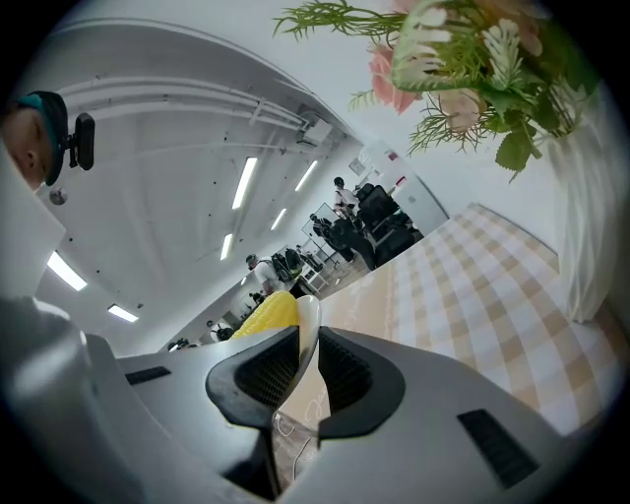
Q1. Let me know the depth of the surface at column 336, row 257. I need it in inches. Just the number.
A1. 165.9

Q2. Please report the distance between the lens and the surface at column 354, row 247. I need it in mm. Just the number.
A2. 1501

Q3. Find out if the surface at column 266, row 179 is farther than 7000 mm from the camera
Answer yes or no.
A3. no

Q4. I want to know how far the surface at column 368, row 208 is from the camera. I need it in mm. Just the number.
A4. 2170

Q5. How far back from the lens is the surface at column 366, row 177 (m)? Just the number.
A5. 3.700

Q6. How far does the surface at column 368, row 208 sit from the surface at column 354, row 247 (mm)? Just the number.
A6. 1010

